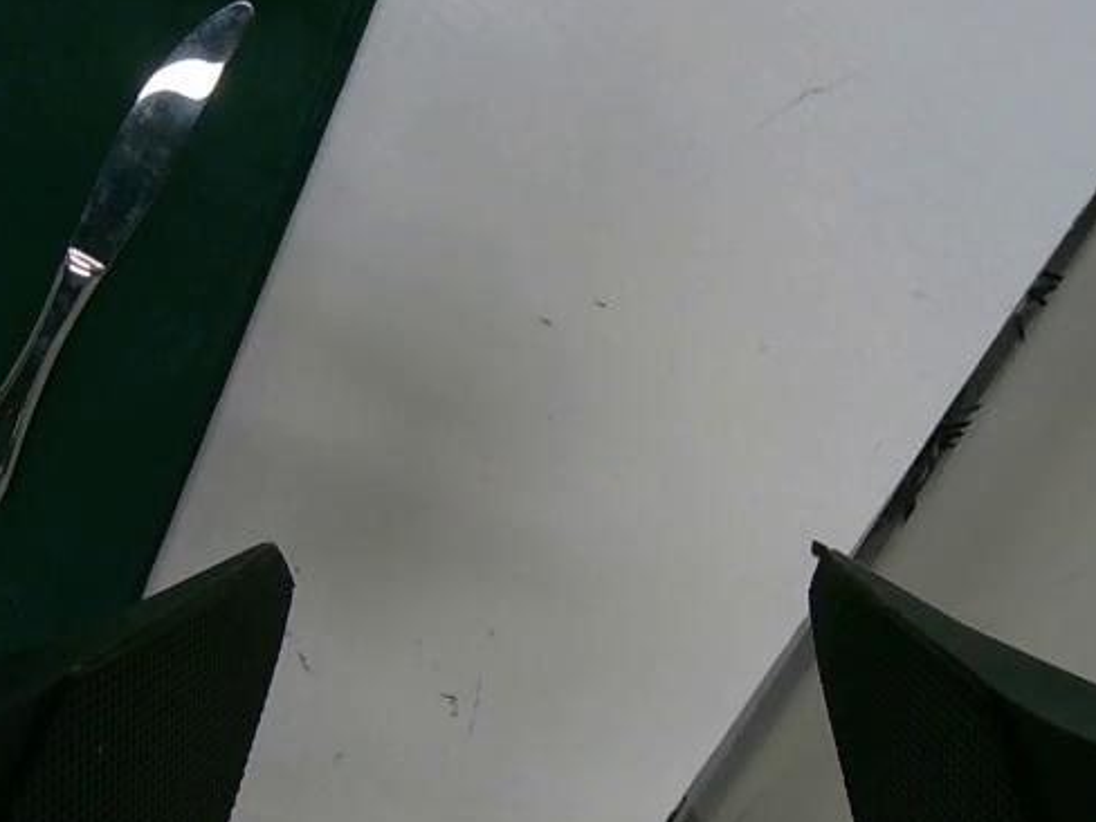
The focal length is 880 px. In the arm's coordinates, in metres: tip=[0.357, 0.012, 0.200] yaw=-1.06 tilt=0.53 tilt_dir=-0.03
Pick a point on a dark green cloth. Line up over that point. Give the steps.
Dark green cloth: at (16, 34)
Going straight down, the gripper lands at: (416, 301)
Error right in the image ≈ -0.106 m
Error up in the image ≈ 0.085 m
Image right, in the arm's axes = (cos(yaw), sin(yaw)) = (cos(-1.06), sin(-1.06)) = (0.489, -0.872)
Image up, in the arm's axes = (-sin(yaw), cos(yaw)) = (0.872, 0.489)
Move = error right · image right + error up · image up = -0.106 · (0.489, -0.872) + 0.085 · (0.872, 0.489) = (0.022, 0.134) m
New position = tip + move = (0.357, 0.012) + (0.022, 0.134) = (0.379, 0.146) m
Distance to move = √(0.022² + 0.134²) = 0.136 m
Lined up before the move (within 0.02 m)? 0.136 ≥ 0.02, so no
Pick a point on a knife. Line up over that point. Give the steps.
Knife: at (142, 153)
Going straight down, the gripper lands at: (416, 301)
Error right in the image ≈ -0.079 m
Error up in the image ≈ 0.053 m
Image right, in the arm's axes = (cos(yaw), sin(yaw)) = (cos(-1.06), sin(-1.06)) = (0.489, -0.872)
Image up, in the arm's axes = (-sin(yaw), cos(yaw)) = (0.872, 0.489)
Move = error right · image right + error up · image up = -0.079 · (0.489, -0.872) + 0.053 · (0.872, 0.489) = (0.008, 0.095) m
New position = tip + move = (0.357, 0.012) + (0.008, 0.095) = (0.365, 0.107) m
Distance to move = √(0.008² + 0.095²) = 0.095 m
Lined up before the move (within 0.02 m)? 0.095 ≥ 0.02, so no
